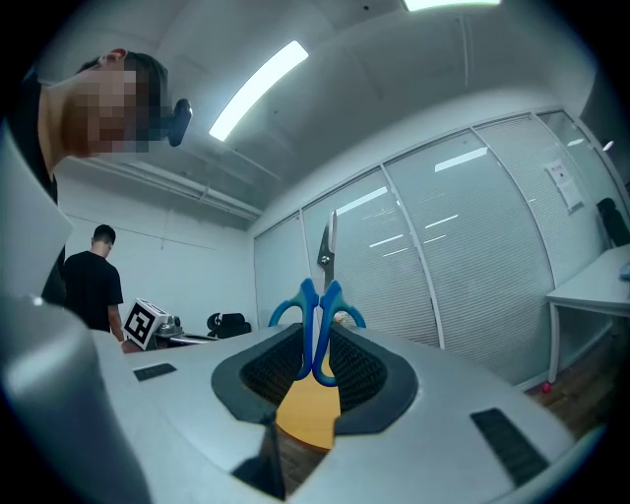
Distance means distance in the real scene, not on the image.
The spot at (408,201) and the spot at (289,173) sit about 1.79m from each other.
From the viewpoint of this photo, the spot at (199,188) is 1.59m away.
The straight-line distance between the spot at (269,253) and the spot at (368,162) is 1.77m.
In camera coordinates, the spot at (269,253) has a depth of 2.15m.
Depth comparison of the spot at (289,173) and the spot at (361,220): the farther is the spot at (289,173).
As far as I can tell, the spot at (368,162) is 1.45m from the camera.
